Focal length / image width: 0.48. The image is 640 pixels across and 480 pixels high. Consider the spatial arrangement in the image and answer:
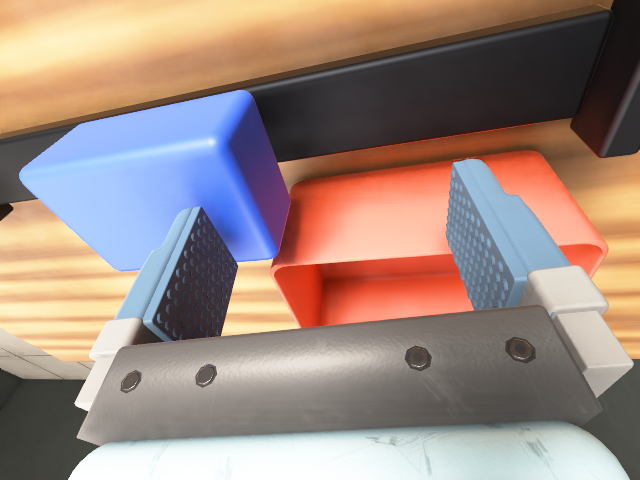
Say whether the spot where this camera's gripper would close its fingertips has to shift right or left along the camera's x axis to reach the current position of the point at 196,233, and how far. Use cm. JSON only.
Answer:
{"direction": "left", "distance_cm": 5.0}

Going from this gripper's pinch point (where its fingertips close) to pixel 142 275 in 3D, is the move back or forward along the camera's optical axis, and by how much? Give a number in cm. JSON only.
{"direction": "back", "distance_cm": 2.9}

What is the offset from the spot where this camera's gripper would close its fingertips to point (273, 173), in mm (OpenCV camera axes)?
(-27, -26, 30)

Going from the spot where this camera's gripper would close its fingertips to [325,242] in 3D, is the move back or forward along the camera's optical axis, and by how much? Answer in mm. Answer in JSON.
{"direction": "forward", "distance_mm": 60}

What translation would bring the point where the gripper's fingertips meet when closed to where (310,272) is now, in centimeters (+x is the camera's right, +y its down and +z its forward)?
(-1.2, 3.6, 15.0)

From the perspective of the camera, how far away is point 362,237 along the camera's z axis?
187 mm

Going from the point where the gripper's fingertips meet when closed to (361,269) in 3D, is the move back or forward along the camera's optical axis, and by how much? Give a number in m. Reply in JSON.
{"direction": "forward", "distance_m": 0.184}

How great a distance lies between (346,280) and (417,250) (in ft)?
0.525

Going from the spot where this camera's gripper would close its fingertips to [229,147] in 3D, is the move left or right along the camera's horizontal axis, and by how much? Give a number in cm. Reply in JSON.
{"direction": "left", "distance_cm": 3.8}

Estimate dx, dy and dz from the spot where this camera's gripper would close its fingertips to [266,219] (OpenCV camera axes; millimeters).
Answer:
(-28, -2, 16)

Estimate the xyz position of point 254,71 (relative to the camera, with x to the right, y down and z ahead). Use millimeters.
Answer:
(-40, -103, 194)

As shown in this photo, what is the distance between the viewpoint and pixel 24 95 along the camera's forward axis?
219 millimetres

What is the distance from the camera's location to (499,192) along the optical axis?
9.4 centimetres

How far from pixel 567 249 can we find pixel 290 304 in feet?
0.577

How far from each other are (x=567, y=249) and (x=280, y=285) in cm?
17.6

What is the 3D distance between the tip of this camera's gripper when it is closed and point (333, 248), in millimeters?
57

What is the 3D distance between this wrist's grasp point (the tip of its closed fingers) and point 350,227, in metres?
0.066

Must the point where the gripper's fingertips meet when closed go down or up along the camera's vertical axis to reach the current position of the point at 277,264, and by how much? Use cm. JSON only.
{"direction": "down", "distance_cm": 2.2}

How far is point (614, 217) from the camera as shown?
248mm

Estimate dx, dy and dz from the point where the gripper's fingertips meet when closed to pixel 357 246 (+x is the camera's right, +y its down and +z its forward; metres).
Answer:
(0.018, 0.011, 0.052)
